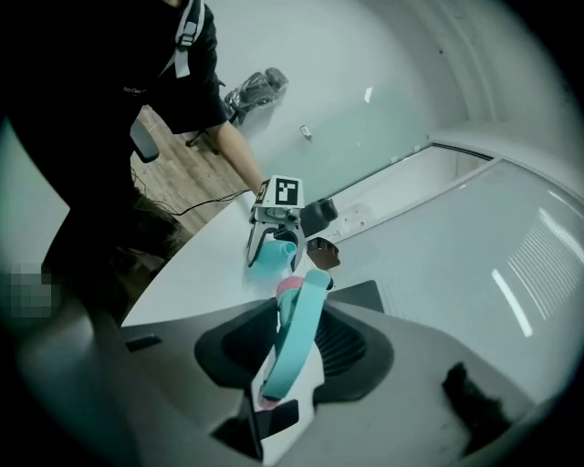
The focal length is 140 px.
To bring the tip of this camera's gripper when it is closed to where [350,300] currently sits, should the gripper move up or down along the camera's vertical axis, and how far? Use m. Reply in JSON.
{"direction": "down", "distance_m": 0.233}

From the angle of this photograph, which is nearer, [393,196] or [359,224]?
[393,196]

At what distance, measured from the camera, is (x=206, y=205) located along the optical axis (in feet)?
3.81

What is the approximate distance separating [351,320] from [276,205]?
0.22 m

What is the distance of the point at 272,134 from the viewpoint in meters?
1.51

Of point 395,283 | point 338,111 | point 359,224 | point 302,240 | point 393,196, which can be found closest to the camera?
point 302,240

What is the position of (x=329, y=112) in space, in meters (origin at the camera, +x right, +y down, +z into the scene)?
(0.411, -1.395, 1.267)

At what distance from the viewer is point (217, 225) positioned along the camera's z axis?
310 millimetres

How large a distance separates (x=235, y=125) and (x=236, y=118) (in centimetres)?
11.8

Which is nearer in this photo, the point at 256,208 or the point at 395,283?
the point at 256,208

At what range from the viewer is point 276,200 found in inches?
9.83

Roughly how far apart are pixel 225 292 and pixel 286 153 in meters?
1.78

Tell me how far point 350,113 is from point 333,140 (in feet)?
1.28

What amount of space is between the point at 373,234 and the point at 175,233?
3.165 ft

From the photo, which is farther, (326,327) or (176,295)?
(176,295)

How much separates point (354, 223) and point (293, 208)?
1.80 meters

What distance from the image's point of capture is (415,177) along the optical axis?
50.34 inches

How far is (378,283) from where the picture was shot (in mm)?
552

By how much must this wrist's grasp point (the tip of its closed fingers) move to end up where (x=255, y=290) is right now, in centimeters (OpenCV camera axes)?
(-8.7, 8.5, 20.3)

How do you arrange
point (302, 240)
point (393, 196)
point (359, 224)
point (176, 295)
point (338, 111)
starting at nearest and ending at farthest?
1. point (176, 295)
2. point (302, 240)
3. point (338, 111)
4. point (393, 196)
5. point (359, 224)

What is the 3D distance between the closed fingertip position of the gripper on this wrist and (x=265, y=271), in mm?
175

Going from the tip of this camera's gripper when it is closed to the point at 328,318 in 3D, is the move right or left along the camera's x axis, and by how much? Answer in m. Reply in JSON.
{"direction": "right", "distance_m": 0.030}

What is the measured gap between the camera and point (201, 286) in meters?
0.22

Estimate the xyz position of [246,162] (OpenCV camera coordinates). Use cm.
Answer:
(-12.8, -19.0, 33.8)

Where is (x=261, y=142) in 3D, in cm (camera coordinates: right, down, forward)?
(-43.0, -118.3, 158.8)

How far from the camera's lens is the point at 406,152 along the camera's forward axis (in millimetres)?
1288

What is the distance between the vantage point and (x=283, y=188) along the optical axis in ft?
0.82
